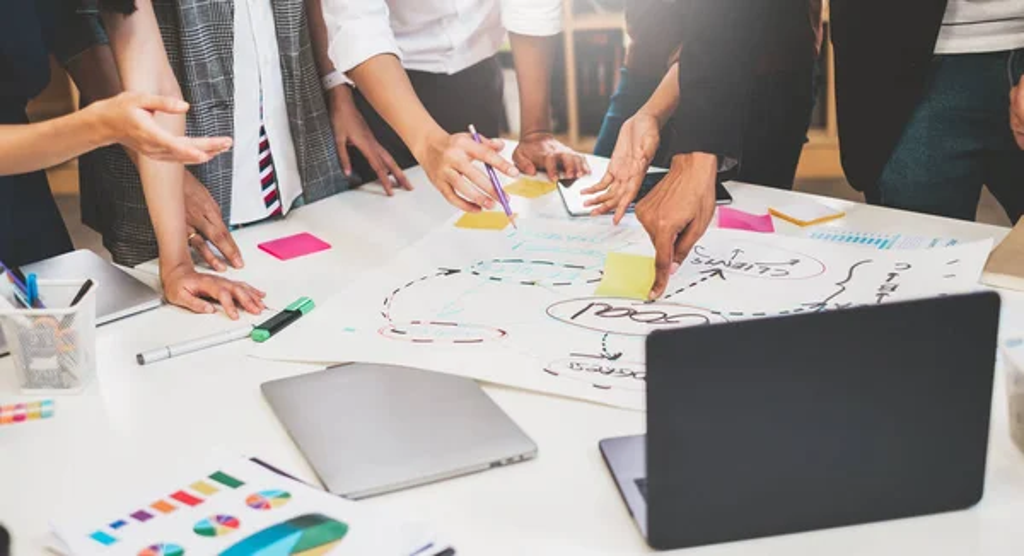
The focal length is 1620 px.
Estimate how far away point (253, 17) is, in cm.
231.6
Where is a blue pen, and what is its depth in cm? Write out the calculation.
Pixel: (495, 181)
Opposite edges: (470, 125), (517, 229)
Apparent size = sqrt((517 - 470)^2 + (229 - 125)^2) = 114 px
True size ≈ 14.2 cm
Distance = focal length * true size / apparent size = 1620 * 14.2 / 114 = 201.8 cm
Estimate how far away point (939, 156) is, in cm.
231.0
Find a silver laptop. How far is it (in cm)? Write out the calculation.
Pixel: (393, 428)
Opposite edges: (277, 415), (533, 442)
Apparent size = sqrt((533 - 277)^2 + (442 - 415)^2) = 257 px
True size ≈ 25.9 cm
Distance = focal length * true size / apparent size = 1620 * 25.9 / 257 = 163.3 cm
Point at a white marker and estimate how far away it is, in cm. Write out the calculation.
Pixel: (193, 345)
Opposite edges: (137, 360), (251, 330)
Apparent size = sqrt((251 - 137)^2 + (360 - 330)^2) = 118 px
True size ≈ 13.4 cm
Distance = focal length * true size / apparent size = 1620 * 13.4 / 118 = 184.0 cm
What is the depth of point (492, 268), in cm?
200.1
